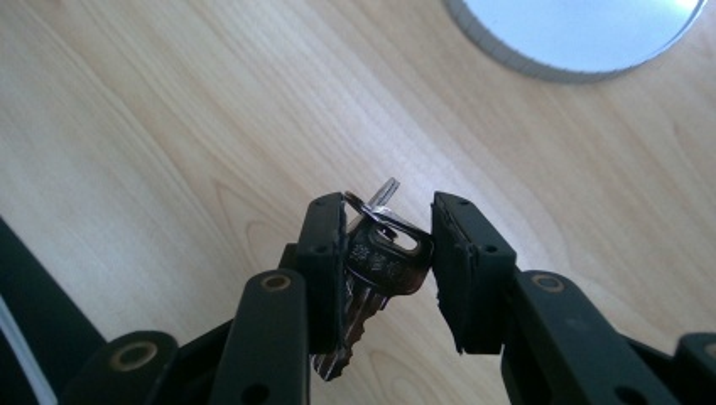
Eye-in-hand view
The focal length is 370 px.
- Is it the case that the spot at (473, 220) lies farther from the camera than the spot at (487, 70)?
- No
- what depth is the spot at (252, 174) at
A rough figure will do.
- Along the camera's viewing axis, the spot at (252, 174) is 21 centimetres out.
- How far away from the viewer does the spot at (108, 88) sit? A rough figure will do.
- Measured from the camera, the spot at (108, 88) is 21 centimetres away.
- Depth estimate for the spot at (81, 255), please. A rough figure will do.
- The estimated depth of the spot at (81, 255) from the camera is 20 centimetres.
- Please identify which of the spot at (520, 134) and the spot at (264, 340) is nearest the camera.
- In the depth comparison of the spot at (520, 134) and the spot at (264, 340), the closer one is the spot at (264, 340).
